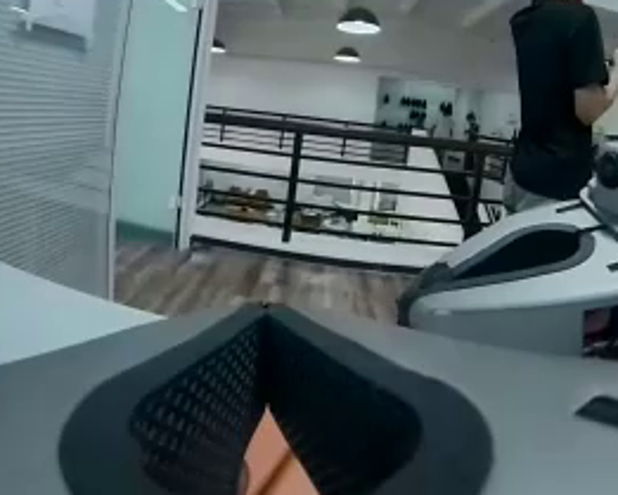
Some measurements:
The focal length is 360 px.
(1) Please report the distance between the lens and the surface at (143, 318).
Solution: About 0.53 meters.
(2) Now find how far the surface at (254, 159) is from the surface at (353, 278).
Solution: The distance is about 1.24 meters.
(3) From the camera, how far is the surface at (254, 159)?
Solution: Approximately 2.89 meters.
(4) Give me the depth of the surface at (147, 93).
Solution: Estimated at 1.63 meters.
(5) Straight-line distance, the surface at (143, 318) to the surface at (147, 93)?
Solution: Approximately 1.53 meters.
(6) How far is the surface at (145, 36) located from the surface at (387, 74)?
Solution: About 2.94 meters apart.
